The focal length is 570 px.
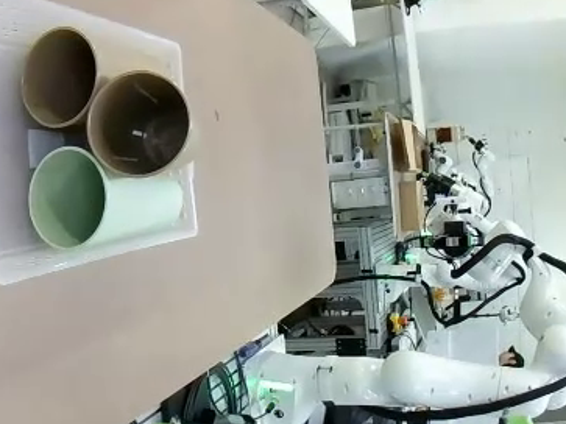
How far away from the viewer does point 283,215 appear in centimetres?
104.7

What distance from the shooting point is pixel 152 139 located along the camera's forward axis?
1.541ft

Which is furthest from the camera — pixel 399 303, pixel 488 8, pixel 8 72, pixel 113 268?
pixel 488 8

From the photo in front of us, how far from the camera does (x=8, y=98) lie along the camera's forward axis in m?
0.452

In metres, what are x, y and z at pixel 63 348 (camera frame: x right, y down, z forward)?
(-0.207, 0.123, 0.490)

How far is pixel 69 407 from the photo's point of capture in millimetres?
486

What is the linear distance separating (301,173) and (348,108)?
131.30 inches

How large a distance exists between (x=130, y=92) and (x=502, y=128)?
4584mm

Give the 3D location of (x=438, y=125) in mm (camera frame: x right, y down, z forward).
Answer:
(1331, -761, 4712)

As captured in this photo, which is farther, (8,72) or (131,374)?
(131,374)

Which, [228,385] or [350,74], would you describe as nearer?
[228,385]

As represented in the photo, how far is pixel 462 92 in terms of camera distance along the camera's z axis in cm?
461.3

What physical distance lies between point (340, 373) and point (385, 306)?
4.961 ft

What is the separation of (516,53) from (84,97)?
4.528 meters

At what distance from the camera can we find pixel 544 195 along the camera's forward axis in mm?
4502

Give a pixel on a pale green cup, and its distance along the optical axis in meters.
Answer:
(103, 203), 0.487 meters

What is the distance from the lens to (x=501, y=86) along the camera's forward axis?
448.7 cm

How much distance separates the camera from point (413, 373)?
1.071m
